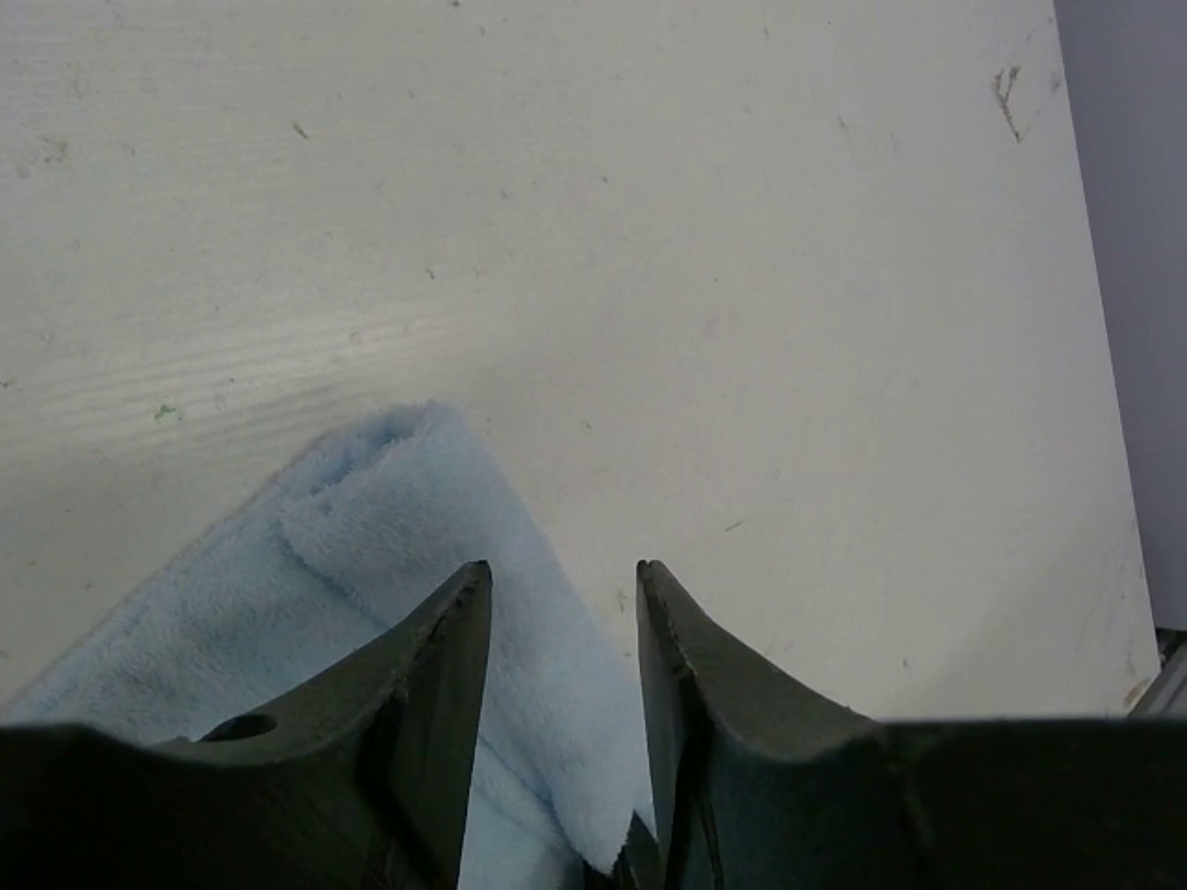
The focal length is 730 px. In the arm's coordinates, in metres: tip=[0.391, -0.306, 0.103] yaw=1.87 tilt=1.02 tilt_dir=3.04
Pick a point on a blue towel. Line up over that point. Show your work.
Blue towel: pixel (397, 499)
Spot straight below the gripper: (443, 548)
Gap right in the image: about -0.012 m
Gap up in the image: about 0.014 m
Image right, in the arm's axes = (cos(yaw), sin(yaw)) = (cos(1.87), sin(1.87)) = (-0.295, 0.956)
Image up, in the arm's axes = (-sin(yaw), cos(yaw)) = (-0.956, -0.295)
Move = gap right * image right + gap up * image up = -0.012 * (-0.295, 0.956) + 0.014 * (-0.956, -0.295) = (-0.010, -0.016) m
New position = tip + move = (0.391, -0.306) + (-0.010, -0.016) = (0.381, -0.322) m
Distance to move = sqrt((-0.010)^2 + (-0.016)^2) = 0.019 m
Lined up before the move (within 0.02 m)? 0.019 < 0.02, so yes
